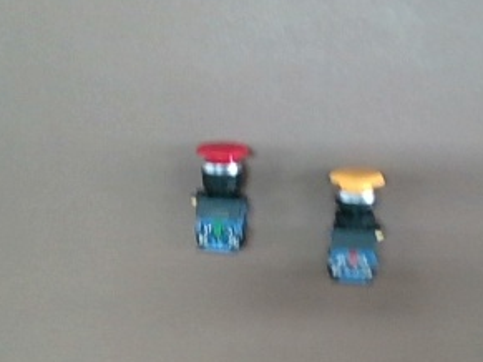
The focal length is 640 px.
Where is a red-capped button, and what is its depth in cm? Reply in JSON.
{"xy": [216, 151], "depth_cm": 46.3}
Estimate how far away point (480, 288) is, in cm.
49.3
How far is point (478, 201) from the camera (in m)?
0.482
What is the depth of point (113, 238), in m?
0.509
